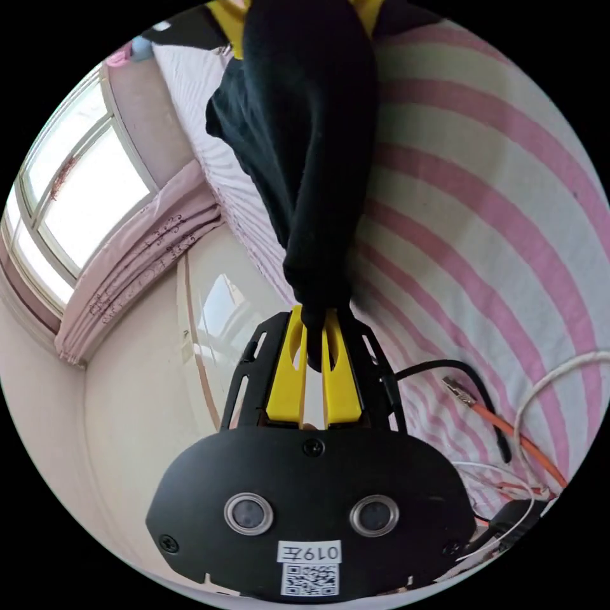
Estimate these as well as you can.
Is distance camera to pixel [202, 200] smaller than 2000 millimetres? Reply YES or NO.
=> YES
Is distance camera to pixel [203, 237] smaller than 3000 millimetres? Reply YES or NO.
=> YES
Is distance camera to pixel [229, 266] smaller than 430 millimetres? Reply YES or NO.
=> NO
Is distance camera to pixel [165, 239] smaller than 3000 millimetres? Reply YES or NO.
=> YES
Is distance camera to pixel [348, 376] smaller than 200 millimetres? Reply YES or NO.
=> YES
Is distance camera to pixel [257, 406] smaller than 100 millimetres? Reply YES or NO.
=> YES
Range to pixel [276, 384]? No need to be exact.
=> Looks like 73 millimetres.
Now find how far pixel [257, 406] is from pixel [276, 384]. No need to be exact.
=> About 13 millimetres.
